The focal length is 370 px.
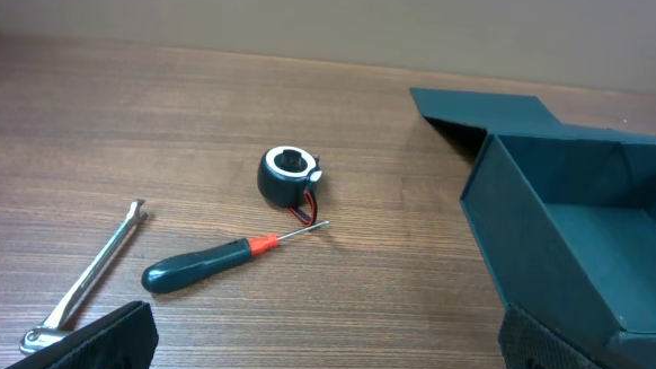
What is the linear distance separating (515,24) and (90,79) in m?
0.612

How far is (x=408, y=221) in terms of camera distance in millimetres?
333

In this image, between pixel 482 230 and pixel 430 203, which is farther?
pixel 430 203

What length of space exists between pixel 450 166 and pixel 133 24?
0.515 m

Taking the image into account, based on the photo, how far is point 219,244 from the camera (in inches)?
11.63

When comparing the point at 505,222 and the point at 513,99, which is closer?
the point at 505,222

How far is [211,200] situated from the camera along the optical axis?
0.333 m

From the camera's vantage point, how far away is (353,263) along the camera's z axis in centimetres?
29.2

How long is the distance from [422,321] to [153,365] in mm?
178

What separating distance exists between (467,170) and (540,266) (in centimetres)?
17.2

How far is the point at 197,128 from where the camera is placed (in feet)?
1.373

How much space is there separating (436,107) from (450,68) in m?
0.136

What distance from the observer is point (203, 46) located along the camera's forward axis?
0.584 m

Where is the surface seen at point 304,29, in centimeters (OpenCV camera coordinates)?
(-3.6, -23.8, 56.7)

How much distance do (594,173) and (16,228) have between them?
1.666ft

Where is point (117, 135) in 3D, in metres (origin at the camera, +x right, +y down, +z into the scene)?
(-0.227, -0.052, 0.394)

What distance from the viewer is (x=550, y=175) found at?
1.132 ft

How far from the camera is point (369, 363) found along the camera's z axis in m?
0.233

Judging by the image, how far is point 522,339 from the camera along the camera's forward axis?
3.31 inches

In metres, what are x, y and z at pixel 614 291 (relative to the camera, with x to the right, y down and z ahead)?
(0.233, 0.087, 0.291)

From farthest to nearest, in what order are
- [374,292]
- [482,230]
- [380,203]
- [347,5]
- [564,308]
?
[347,5], [380,203], [482,230], [374,292], [564,308]

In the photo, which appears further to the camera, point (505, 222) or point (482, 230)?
point (482, 230)

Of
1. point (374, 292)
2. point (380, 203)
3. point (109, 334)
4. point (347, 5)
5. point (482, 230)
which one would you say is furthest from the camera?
point (347, 5)
